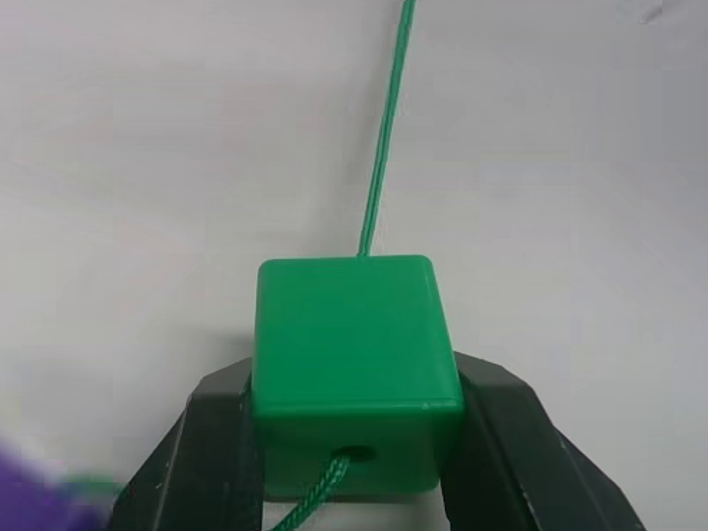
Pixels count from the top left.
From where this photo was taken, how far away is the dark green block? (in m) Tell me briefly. Measured from the camera, the dark green block is 0.079m away.
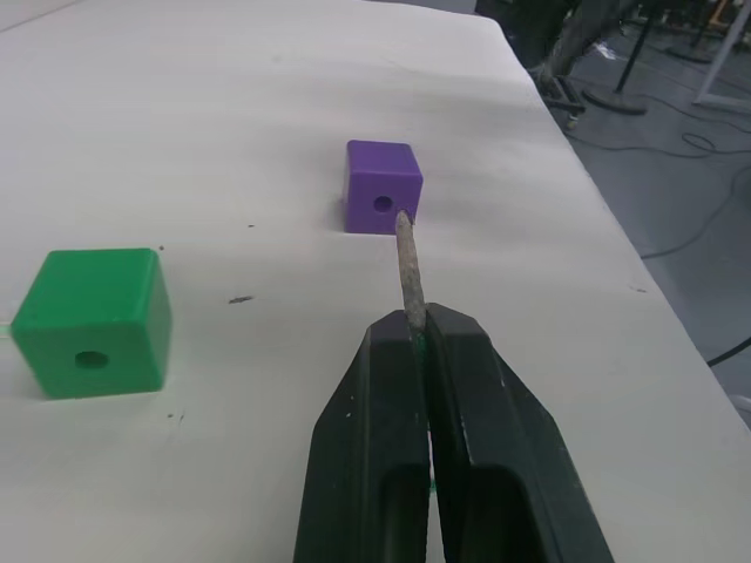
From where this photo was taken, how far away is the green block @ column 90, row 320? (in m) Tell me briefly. Measured from the camera, the green block @ column 90, row 320 is 0.107m away.
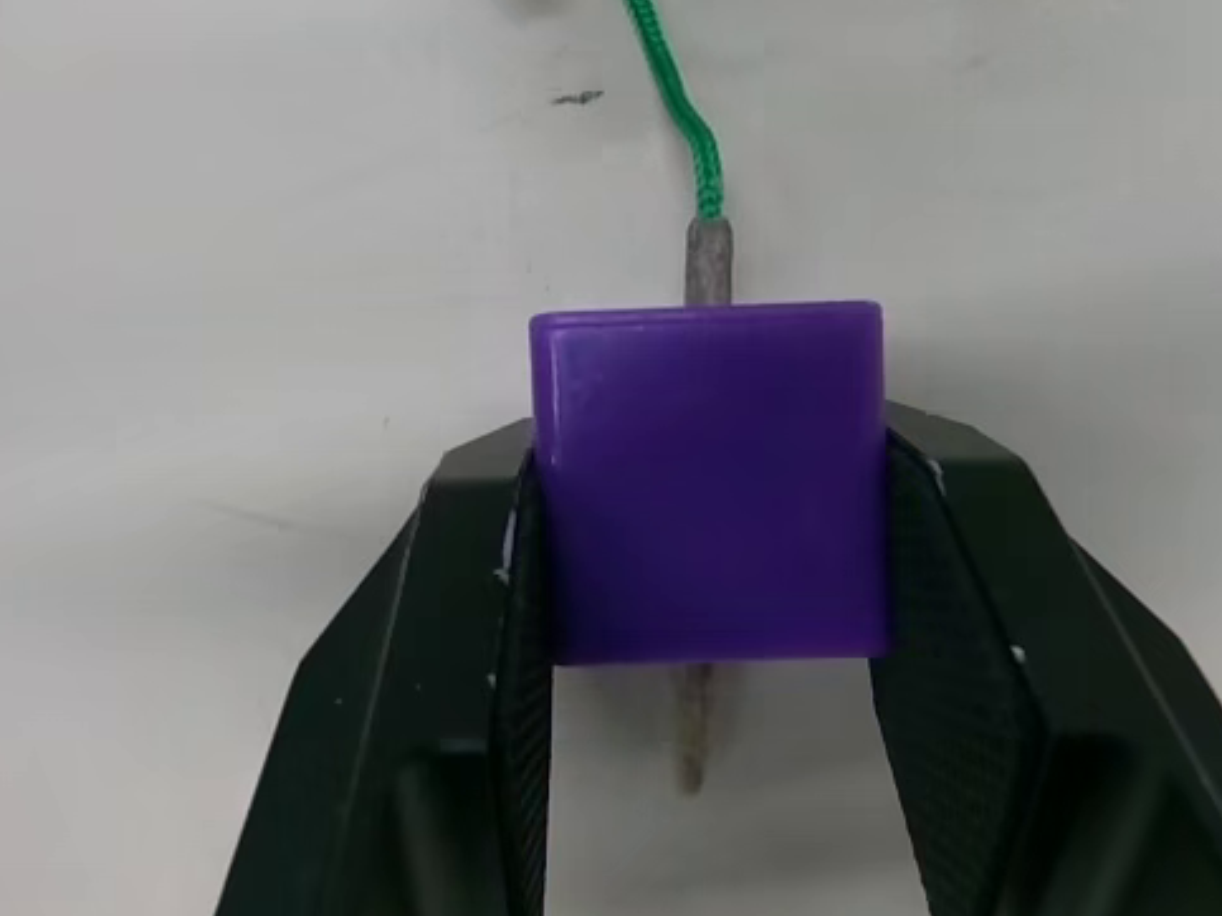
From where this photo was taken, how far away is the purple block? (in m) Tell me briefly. Measured from the camera, the purple block is 0.079m away.
